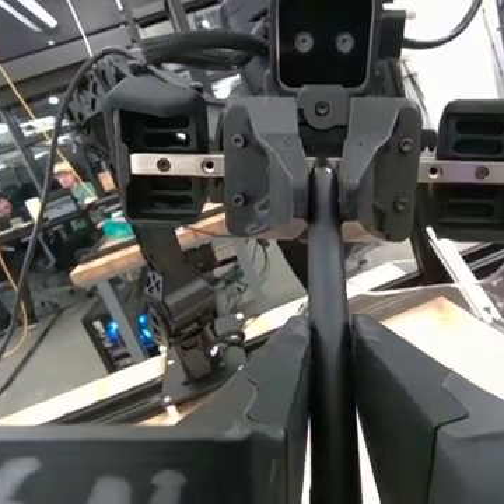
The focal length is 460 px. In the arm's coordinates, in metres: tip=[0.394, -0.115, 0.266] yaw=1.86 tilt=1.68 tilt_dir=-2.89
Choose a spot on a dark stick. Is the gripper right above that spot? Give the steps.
Dark stick: at (326, 303)
Spot straight below the gripper: (327, 335)
Error right in the image ≈ 0.003 m
Error up in the image ≈ -0.001 m
Image right, in the arm's axes = (cos(yaw), sin(yaw)) = (cos(1.86), sin(1.86)) = (-0.285, 0.958)
Image up, in the arm's axes = (-sin(yaw), cos(yaw)) = (-0.958, -0.285)
Move = error right · image right + error up · image up = 0.003 · (-0.285, 0.958) + (-0.001) · (-0.958, -0.285) = (0.000, 0.003) m
Goal = tip + move = (0.394, -0.115) + (0.000, 0.003) = (0.394, -0.112) m
Distance to move = √(0.000² + 0.003²) = 0.003 m
Lined up (within 0.02 m)? 0.003 < 0.02, so yes
